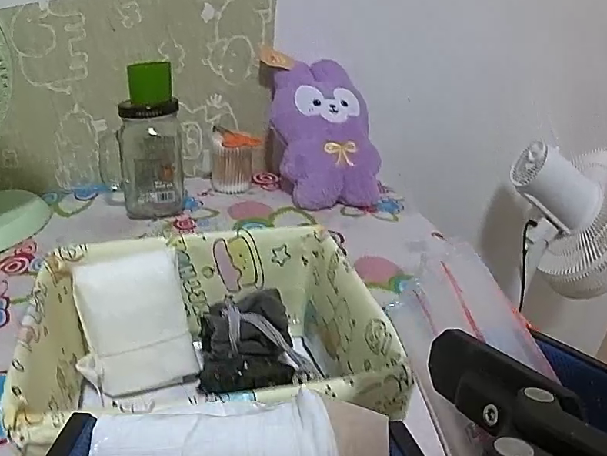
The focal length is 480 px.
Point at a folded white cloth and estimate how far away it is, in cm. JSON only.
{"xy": [134, 315], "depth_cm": 29.3}
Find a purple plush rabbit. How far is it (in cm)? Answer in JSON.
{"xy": [328, 138], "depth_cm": 56.1}
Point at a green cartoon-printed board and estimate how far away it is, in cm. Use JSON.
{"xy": [107, 68], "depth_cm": 57.9}
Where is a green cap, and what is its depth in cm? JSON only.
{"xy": [150, 83], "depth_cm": 48.5}
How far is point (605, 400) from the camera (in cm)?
9.1
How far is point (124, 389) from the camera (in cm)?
30.6
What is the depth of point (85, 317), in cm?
29.3
